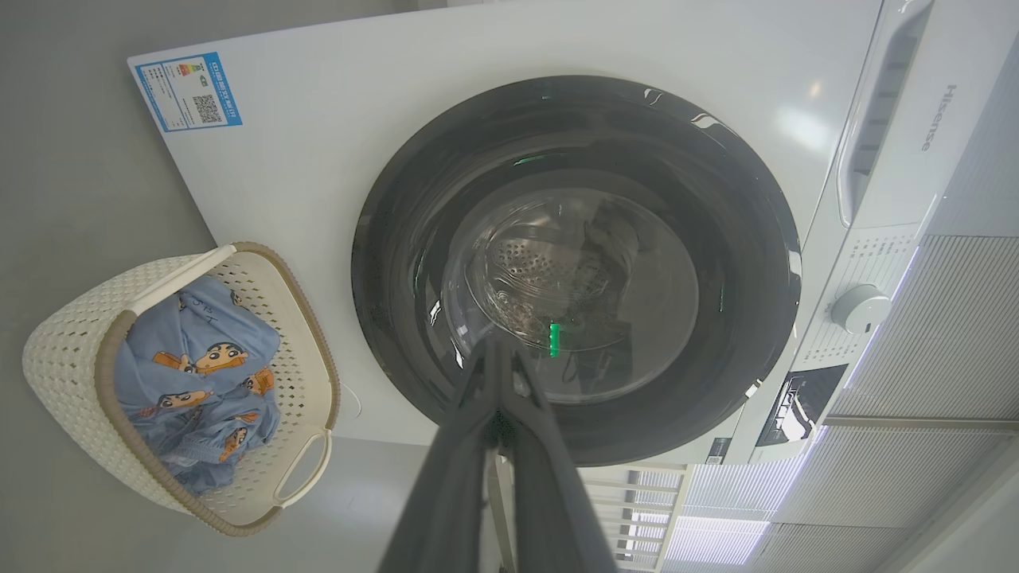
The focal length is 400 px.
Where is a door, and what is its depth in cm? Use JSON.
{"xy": [397, 239], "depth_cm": 40.3}
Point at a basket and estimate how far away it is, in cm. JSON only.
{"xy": [72, 350], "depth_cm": 29.3}
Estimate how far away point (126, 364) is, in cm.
34.8
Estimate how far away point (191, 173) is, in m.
0.43
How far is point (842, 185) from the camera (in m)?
0.35
